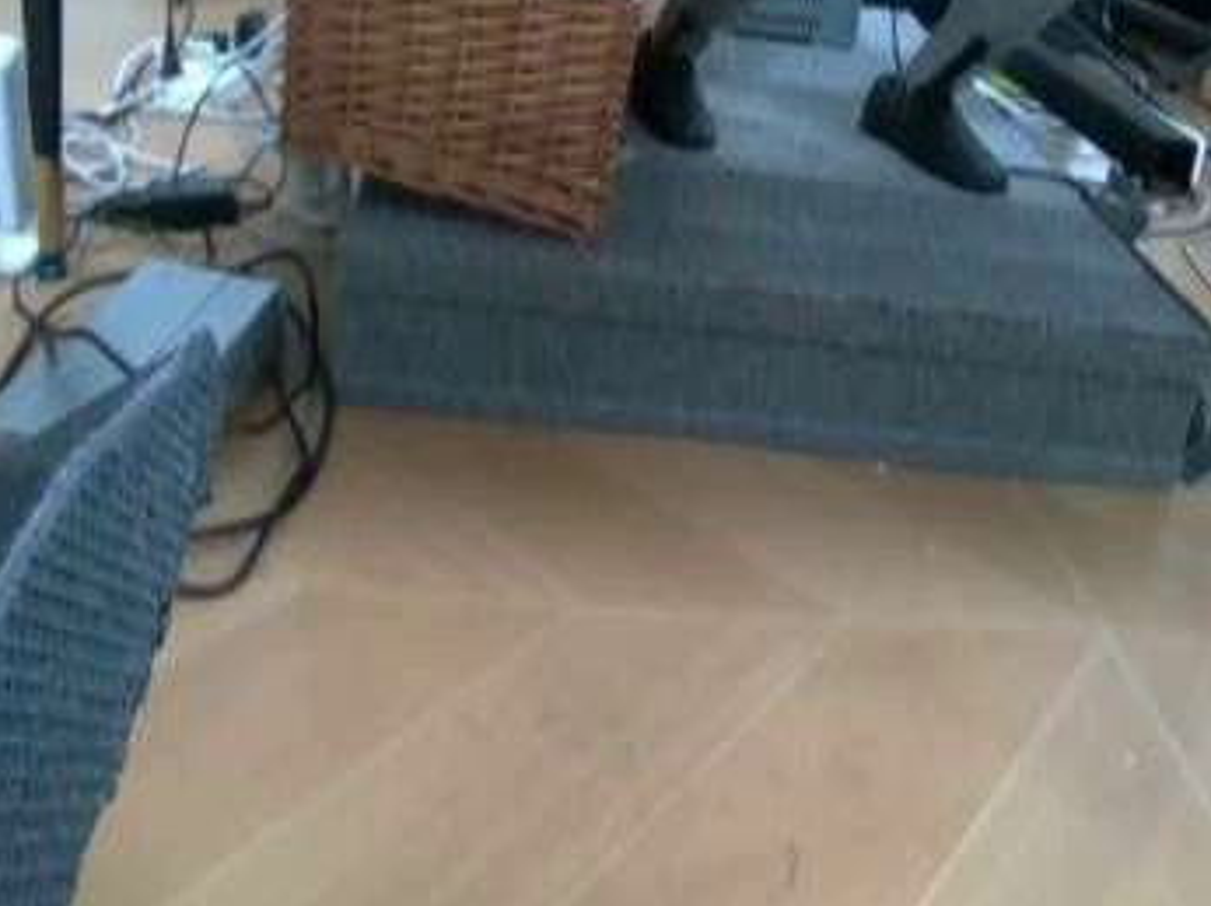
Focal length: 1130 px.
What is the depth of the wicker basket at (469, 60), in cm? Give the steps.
Physical size: about 27.9 cm
Edges: (293, 6), (621, 107)
Size in pixels = sqrt((621 - 293)^2 + (107 - 6)^2) = 343 px
Depth = focal length * physical size / size in pixels = 1130 * 27.9 / 343 = 91.9 cm
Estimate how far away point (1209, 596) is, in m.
0.891
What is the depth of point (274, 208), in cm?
126.0
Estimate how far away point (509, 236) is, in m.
0.974
